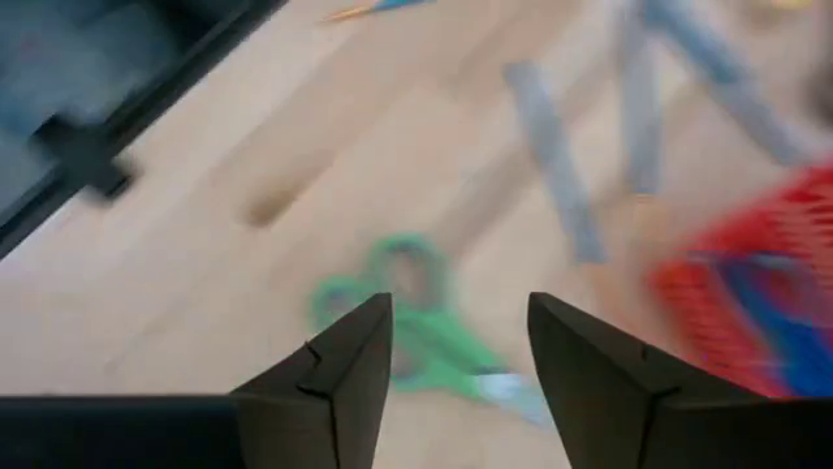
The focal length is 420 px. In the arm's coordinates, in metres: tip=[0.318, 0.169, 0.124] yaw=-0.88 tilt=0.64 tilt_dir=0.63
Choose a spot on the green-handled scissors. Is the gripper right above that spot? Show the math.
Green-handled scissors: at (444, 358)
Where the gripper would land: (428, 333)
Offset right in the image ≈ 0.008 m
Offset up in the image ≈ -0.013 m
Image right, in the arm's axes = (cos(yaw), sin(yaw)) = (cos(-0.88), sin(-0.88)) = (0.637, -0.771)
Image up, in the arm's axes = (-sin(yaw), cos(yaw)) = (0.771, 0.637)
Move = offset right × image right + offset up × image up = 0.008 × (0.637, -0.771) + (-0.013) × (0.771, 0.637) = (-0.005, -0.014) m
Goal = tip + move = (0.318, 0.169) + (-0.005, -0.014) = (0.313, 0.155) m
Distance to move = √((-0.005)² + (-0.014)²) = 0.015 m
Lined up (within 0.02 m)? 0.015 < 0.02, so yes
